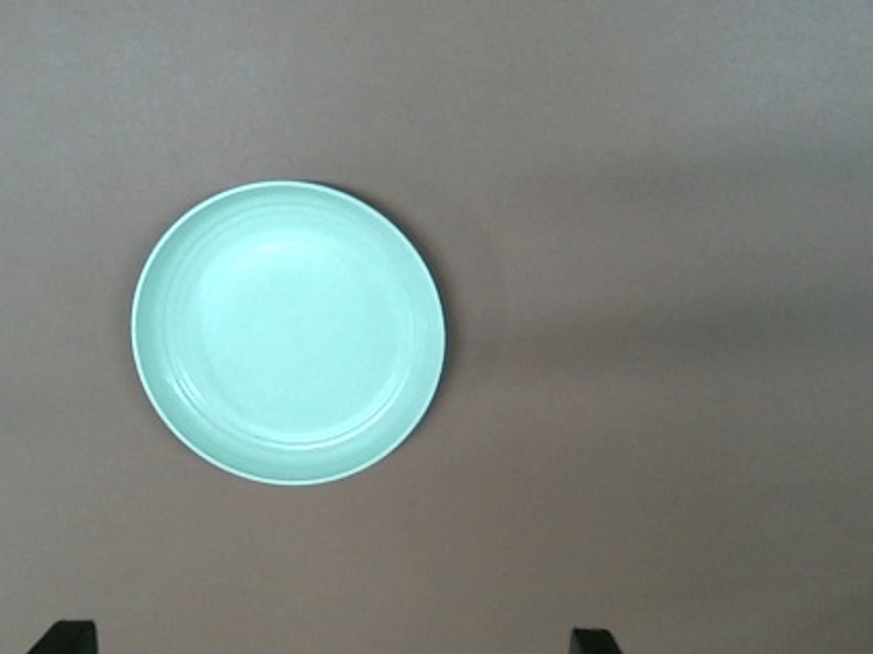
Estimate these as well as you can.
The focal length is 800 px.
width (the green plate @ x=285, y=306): 0.199 meters
